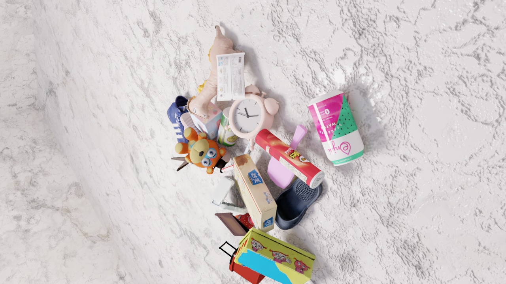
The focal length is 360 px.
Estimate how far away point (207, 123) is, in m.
1.178
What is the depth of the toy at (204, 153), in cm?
119.7
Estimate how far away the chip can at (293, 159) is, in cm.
96.6
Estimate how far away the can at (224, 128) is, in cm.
117.7
